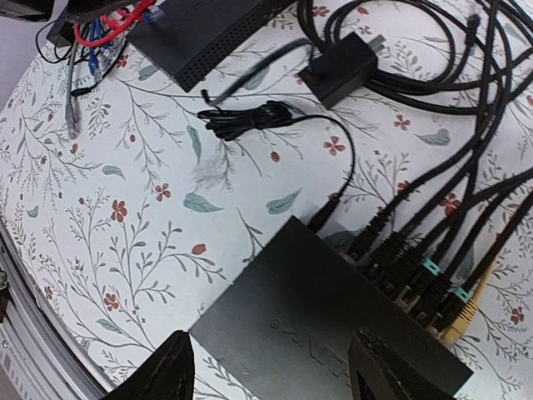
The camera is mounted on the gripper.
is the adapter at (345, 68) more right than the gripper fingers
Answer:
yes
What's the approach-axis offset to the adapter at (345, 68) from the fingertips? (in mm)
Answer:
115
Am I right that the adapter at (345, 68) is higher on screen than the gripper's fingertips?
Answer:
yes
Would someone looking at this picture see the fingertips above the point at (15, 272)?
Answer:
no
